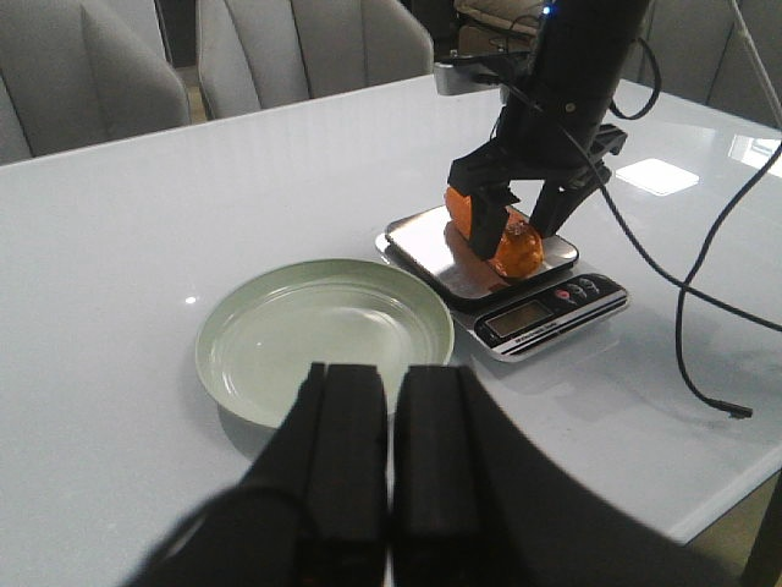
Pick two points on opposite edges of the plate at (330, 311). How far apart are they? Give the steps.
Actual span ~ 19.6 cm
Edge pixels: (196, 356), (452, 324)
Span in pixels = sqrt((452 - 196)**2 + (356 - 324)**2) = 258 px
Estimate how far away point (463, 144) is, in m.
0.820
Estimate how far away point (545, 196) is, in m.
0.480
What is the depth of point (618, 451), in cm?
40.7
